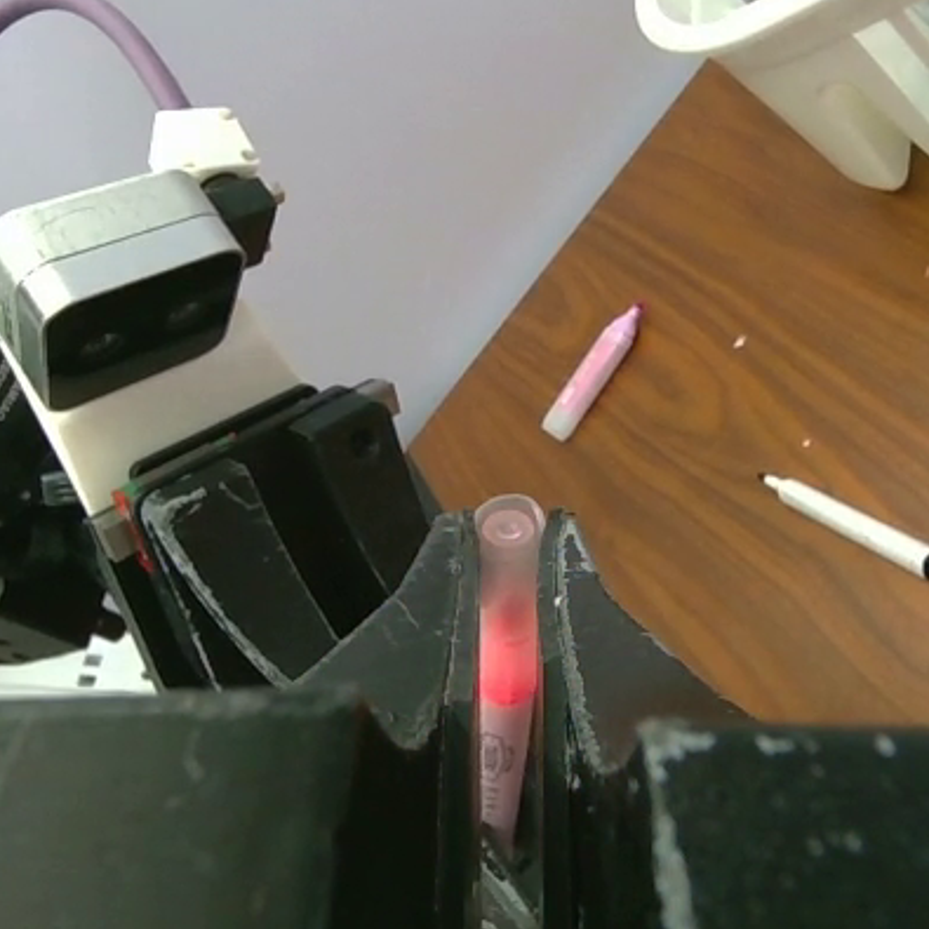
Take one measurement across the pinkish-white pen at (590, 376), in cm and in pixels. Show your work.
Actual size ≈ 9.9 cm
Edge pixels: (552, 433), (640, 305)
Apparent size = √((640 - 552)² + (433 - 305)²) = 155 px
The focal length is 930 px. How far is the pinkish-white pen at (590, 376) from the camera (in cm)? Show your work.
Depth = focal length · actual size / apparent size = 930 · 9.9 / 155 = 59.4 cm
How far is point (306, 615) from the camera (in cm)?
20.3
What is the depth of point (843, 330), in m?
0.478
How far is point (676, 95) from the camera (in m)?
0.697
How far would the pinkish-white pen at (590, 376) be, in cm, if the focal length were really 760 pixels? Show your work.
Depth = focal length · actual size / apparent size = 760 · 9.9 / 155 = 48.5 cm
